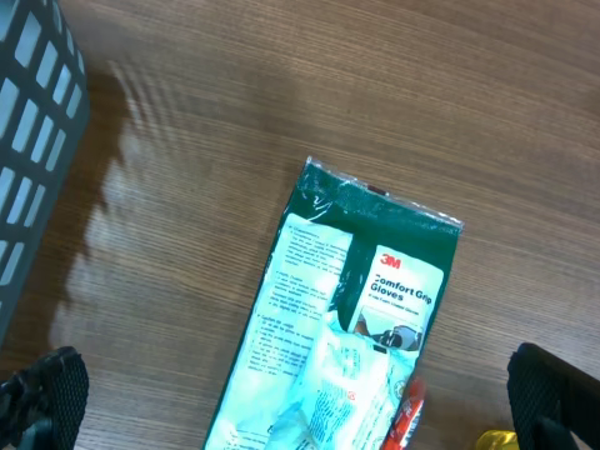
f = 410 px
Camera-to-point x=400, y=264 range? A rough figure will do.
30 cm
How far is point x=483, y=274 from where the picture was taken? A rough figure will do.
33 cm
How far is point x=513, y=338 from me, looking through this camera? A rough figure will do.
33 cm
Let me check the distance from point x=483, y=274 to point x=433, y=95. A rough figure will do.
16 cm
